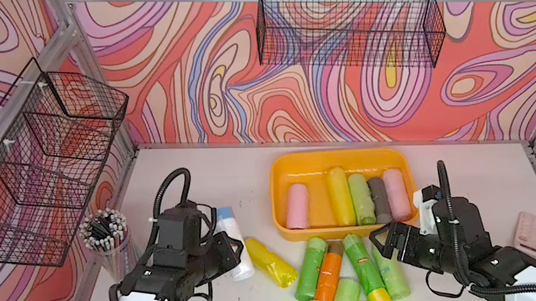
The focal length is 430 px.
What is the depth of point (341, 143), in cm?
125.9
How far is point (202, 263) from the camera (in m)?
0.683
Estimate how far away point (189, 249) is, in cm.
64.6
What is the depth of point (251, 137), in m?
1.242
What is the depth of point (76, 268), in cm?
98.9
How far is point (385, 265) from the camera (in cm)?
93.4
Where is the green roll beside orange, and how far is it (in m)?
(312, 264), 0.948 m
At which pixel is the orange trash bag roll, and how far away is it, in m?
(325, 291), 0.919 m
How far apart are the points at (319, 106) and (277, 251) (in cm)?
41.7
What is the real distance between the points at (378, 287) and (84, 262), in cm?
70.2
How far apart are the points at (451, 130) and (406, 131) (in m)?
0.130
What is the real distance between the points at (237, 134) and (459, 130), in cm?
64.3
